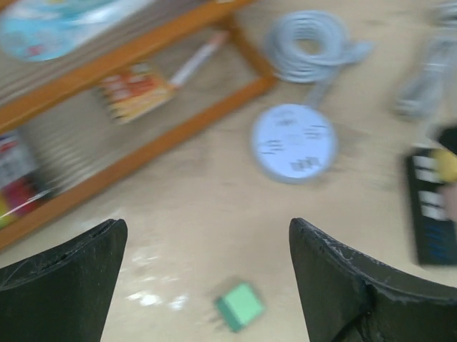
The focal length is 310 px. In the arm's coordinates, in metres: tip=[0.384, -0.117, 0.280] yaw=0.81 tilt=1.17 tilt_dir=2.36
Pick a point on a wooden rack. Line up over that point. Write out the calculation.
Wooden rack: pixel (6, 118)
Where the gripper would land: (205, 261)
Gap right in the image ≈ -0.180 m
Gap up in the image ≈ 0.111 m
Image right, in the arm's axes = (cos(yaw), sin(yaw)) = (cos(0.81), sin(0.81)) = (0.689, 0.724)
Image up, in the arm's axes = (-sin(yaw), cos(yaw)) = (-0.724, 0.689)
Move = gap right × image right + gap up × image up = -0.180 × (0.689, 0.724) + 0.111 × (-0.724, 0.689) = (-0.204, -0.054) m
New position = tip + move = (0.384, -0.117) + (-0.204, -0.054) = (0.180, -0.171) m
Distance to move = √((-0.204)² + (-0.054)²) = 0.211 m
Already lined up (within 0.02 m)? 0.211 ≥ 0.02, so no
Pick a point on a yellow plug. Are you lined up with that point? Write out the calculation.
Yellow plug: pixel (455, 170)
Where the gripper would land: (205, 261)
Gap right in the image ≈ 0.319 m
Gap up in the image ≈ 0.107 m
Image right, in the arm's axes = (cos(yaw), sin(yaw)) = (cos(0.81), sin(0.81)) = (0.689, 0.724)
Image up, in the arm's axes = (-sin(yaw), cos(yaw)) = (-0.724, 0.689)
Move = gap right × image right + gap up × image up = 0.319 × (0.689, 0.724) + 0.107 × (-0.724, 0.689) = (0.142, 0.305) m
New position = tip + move = (0.384, -0.117) + (0.142, 0.305) = (0.526, 0.188) m
Distance to move = √(0.142² + 0.305²) = 0.336 m
Lined up (within 0.02 m)? 0.336 ≥ 0.02, so no
